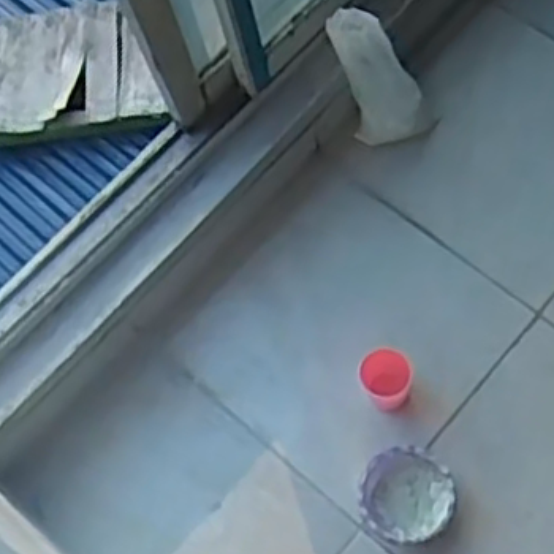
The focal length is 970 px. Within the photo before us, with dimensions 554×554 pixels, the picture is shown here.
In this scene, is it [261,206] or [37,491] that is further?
[261,206]

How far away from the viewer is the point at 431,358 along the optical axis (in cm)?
141.4

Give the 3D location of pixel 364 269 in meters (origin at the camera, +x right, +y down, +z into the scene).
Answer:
(0.135, -0.011, 1.480)

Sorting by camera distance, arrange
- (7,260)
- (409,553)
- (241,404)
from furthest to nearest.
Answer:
(7,260), (241,404), (409,553)

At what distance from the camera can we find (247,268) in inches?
58.31

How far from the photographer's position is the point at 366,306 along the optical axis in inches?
57.30

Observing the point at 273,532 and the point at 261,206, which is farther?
the point at 261,206

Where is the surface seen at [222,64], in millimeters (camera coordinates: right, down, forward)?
(-77, -300, 1371)

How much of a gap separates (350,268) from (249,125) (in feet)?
0.869

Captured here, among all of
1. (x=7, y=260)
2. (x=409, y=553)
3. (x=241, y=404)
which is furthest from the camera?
(x=7, y=260)

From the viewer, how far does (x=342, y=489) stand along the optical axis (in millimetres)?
1352

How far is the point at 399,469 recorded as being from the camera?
1.316 meters

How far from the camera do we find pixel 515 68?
60.79 inches

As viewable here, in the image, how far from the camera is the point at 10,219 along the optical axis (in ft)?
8.285

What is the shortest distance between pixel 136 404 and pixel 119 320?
0.405 feet

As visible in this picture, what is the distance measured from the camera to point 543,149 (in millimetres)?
1487

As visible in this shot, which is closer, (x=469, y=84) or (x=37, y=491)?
(x=37, y=491)

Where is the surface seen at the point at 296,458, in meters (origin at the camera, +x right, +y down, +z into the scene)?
(0.029, 0.260, 1.387)

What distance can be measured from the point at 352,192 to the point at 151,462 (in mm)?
510

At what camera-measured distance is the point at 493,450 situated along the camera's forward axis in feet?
4.352

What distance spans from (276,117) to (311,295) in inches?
10.81

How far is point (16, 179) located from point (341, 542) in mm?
1563

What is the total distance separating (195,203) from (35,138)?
3.974 ft
